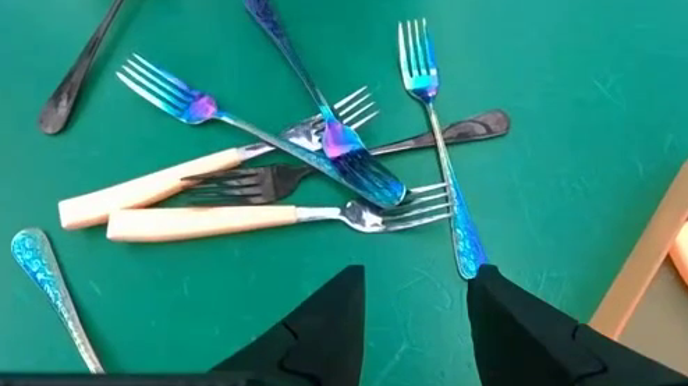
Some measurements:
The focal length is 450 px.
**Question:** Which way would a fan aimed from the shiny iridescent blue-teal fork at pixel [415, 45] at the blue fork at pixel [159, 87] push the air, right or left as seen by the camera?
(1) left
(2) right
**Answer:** (1) left

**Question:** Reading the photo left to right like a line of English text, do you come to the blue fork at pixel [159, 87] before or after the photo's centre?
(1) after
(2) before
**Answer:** (2) before

